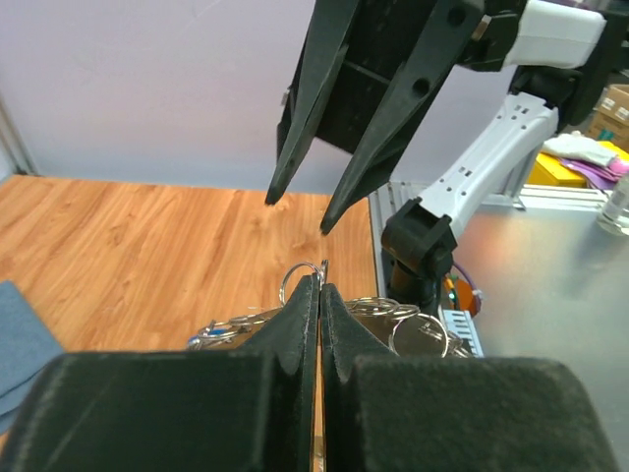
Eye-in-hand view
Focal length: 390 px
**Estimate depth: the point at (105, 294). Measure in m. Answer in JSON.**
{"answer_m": 0.54}

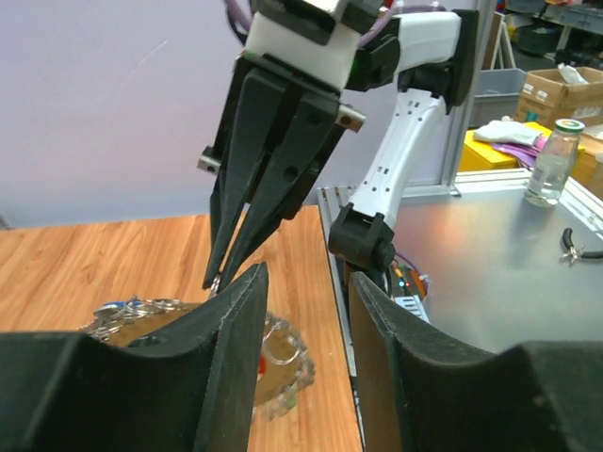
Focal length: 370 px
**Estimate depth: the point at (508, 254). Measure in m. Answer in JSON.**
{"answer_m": 0.65}

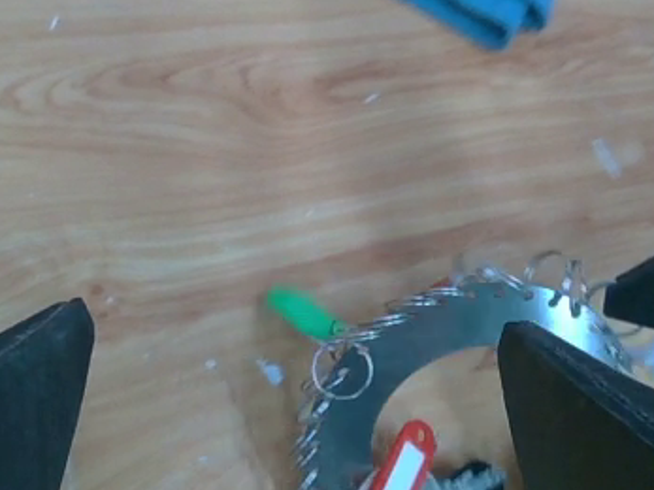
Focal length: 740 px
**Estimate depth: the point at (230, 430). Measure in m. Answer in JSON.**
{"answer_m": 0.31}

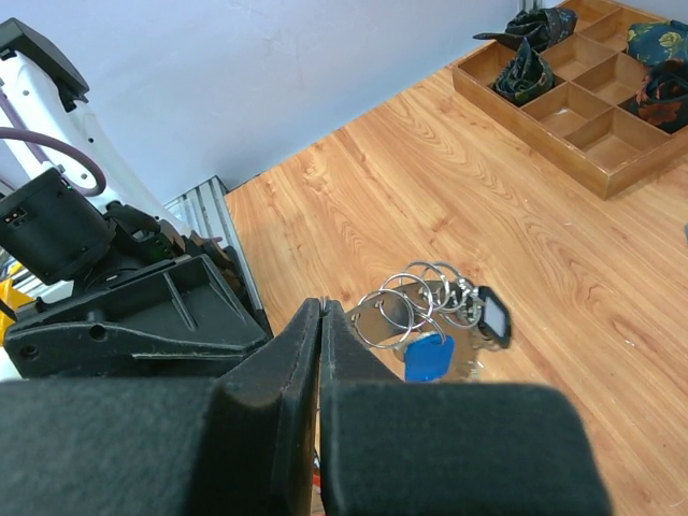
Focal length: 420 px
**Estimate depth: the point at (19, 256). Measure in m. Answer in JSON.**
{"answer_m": 0.25}

